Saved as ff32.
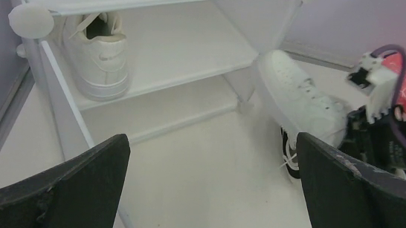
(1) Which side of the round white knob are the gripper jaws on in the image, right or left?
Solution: right
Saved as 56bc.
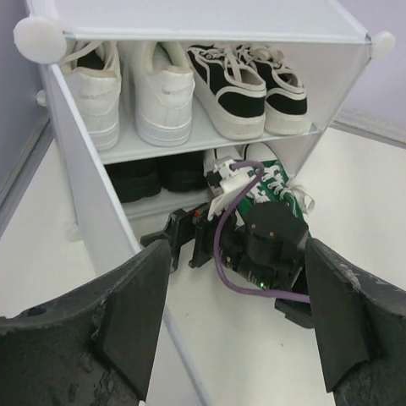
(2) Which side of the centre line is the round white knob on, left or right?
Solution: left
